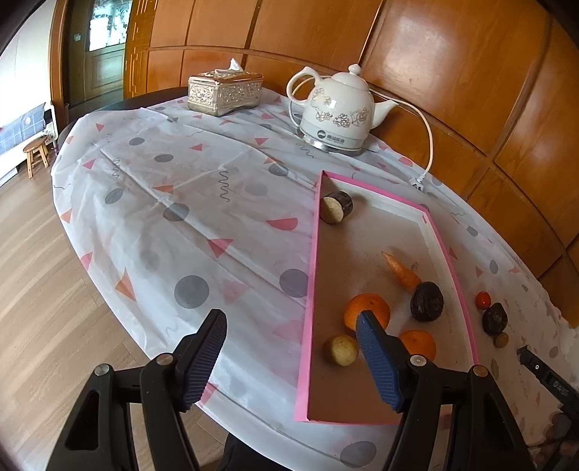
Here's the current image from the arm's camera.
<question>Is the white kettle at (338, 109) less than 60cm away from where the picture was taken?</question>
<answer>Yes.</answer>
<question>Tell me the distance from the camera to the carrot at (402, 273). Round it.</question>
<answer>23cm.</answer>
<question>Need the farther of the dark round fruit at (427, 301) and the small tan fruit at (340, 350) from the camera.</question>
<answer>The dark round fruit.</answer>
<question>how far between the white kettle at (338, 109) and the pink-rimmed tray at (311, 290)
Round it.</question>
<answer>36cm.</answer>
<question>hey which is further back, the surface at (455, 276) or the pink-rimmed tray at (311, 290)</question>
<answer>The surface at (455, 276).</answer>
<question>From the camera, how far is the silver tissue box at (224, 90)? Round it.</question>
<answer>44cm.</answer>
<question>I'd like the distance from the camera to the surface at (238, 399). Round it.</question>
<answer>14cm.</answer>
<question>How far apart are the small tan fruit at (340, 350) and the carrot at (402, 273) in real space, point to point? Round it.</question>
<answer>12cm.</answer>
